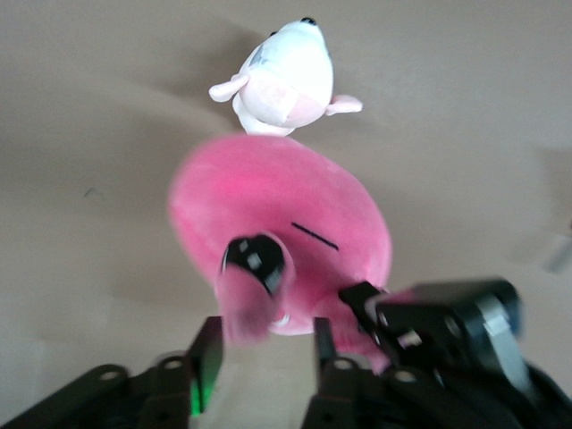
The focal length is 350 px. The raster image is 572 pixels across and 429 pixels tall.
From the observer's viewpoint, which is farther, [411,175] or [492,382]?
[411,175]

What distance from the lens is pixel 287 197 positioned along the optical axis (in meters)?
0.23

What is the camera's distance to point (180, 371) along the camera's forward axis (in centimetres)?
11.4

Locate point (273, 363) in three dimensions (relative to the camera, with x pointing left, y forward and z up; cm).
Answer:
(3.1, 71.2, -29.9)

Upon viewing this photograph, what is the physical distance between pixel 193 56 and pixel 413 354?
452mm

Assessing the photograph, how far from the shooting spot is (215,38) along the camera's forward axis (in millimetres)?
461

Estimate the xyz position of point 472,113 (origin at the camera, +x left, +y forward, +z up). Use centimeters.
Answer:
(-31.1, 58.3, 17.7)

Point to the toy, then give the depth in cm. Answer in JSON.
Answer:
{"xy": [278, 242], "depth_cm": 21.3}

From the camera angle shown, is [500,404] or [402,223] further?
[402,223]

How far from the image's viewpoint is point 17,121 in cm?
45.0

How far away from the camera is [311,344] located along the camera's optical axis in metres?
0.71

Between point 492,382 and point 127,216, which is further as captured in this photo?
point 127,216

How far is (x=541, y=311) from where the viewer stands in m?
0.83

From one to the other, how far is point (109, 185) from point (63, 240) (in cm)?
11.6

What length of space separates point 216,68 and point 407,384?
0.47m

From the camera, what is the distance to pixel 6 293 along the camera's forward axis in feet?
1.76

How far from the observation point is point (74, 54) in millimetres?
435
